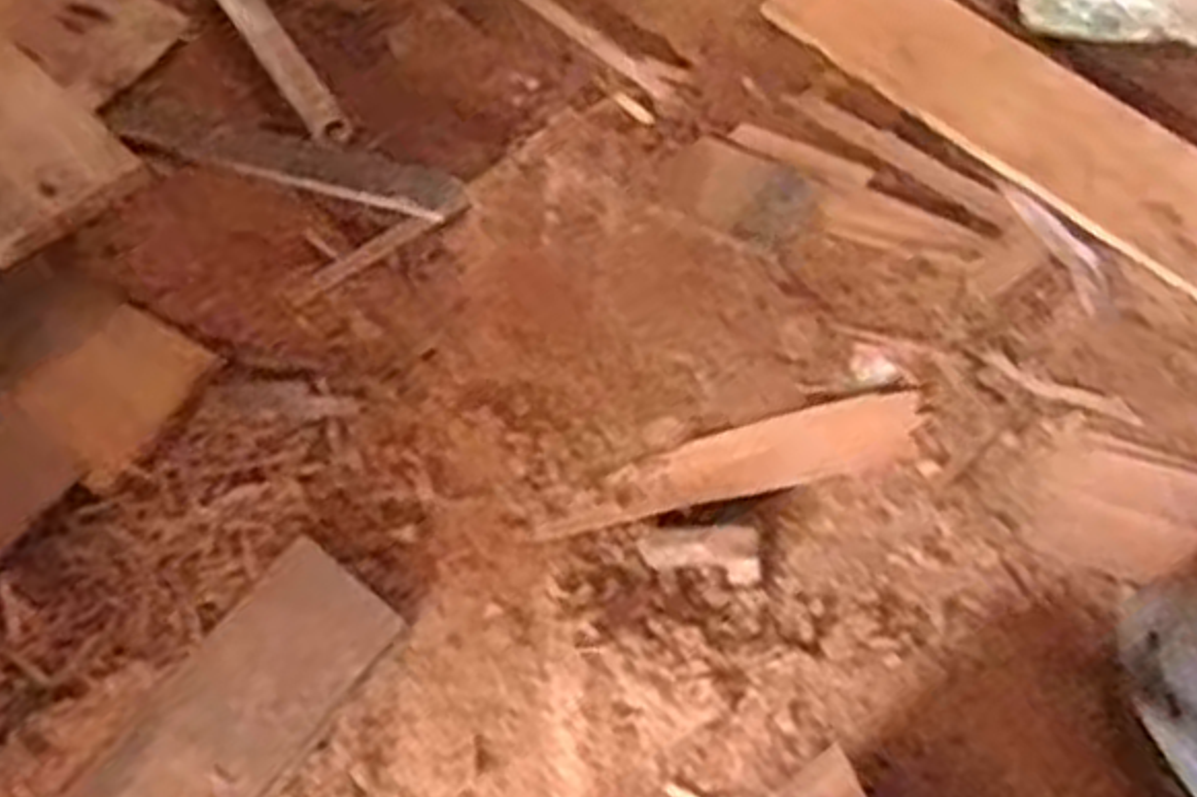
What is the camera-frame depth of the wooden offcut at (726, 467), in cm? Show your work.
Opposite edges: (532, 527), (915, 437)
Real span across the view ≈ 24.6 cm
Span in pixels = sqrt((915 - 532)^2 + (527 - 437)^2) = 393 px
Focal length ≈ 1440 px
Depth = focal length * real span / span in pixels = 1440 * 24.6 / 393 = 90.1 cm
